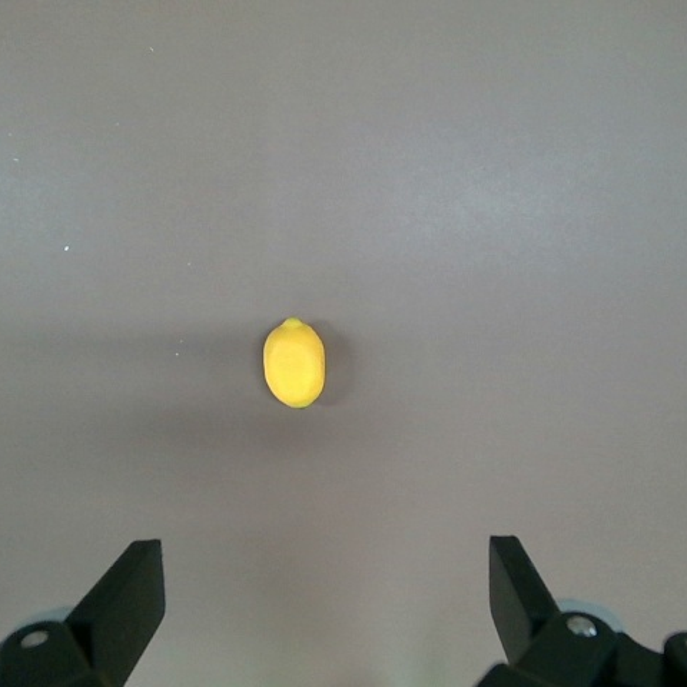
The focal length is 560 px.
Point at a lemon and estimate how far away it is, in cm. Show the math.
Position in the image: (294, 349)
Edges: (294, 318), (294, 407)
Apparent size = 407 − 318 = 89 px
True size ≈ 8.8 cm
Distance = focal length × true size / apparent size = 560 × 8.8 / 89 = 55.4 cm
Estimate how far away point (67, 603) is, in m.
0.648
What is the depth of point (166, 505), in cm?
62.5
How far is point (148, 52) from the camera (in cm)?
55.0
